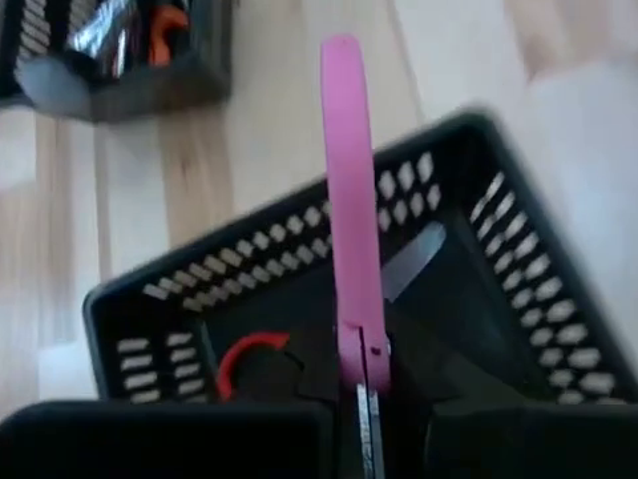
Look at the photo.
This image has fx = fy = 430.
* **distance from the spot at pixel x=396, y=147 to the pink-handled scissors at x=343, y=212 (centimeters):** 6.3
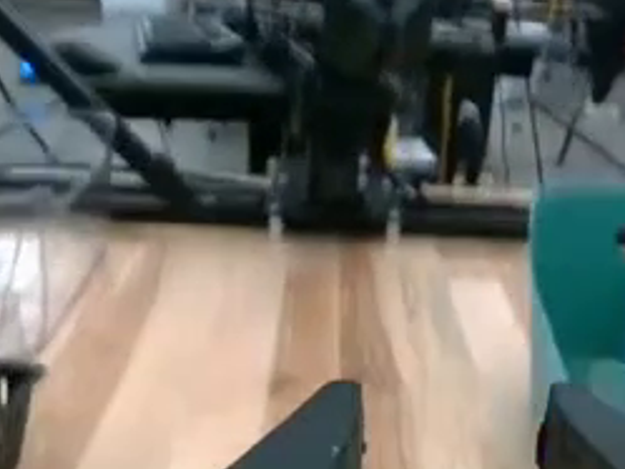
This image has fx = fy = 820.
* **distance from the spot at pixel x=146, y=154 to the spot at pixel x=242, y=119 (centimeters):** 43.6
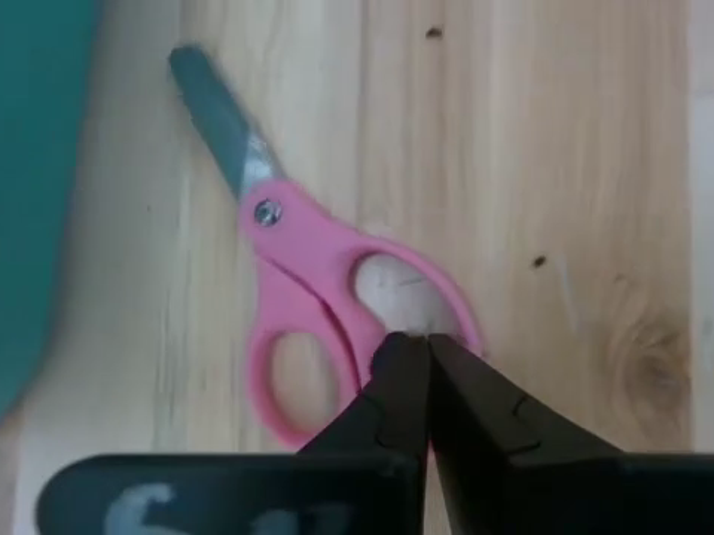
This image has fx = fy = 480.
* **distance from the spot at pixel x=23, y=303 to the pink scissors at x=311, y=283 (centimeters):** 7.6
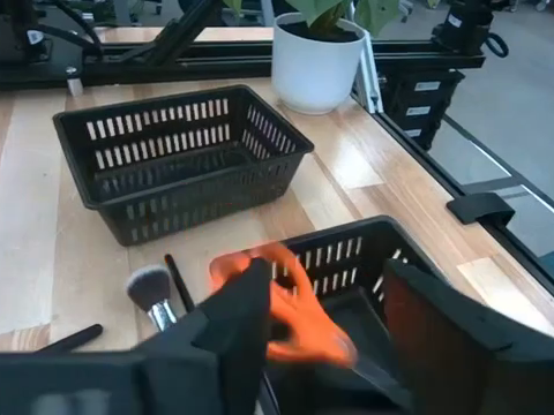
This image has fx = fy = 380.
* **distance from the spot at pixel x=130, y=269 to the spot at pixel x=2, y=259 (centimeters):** 7.9
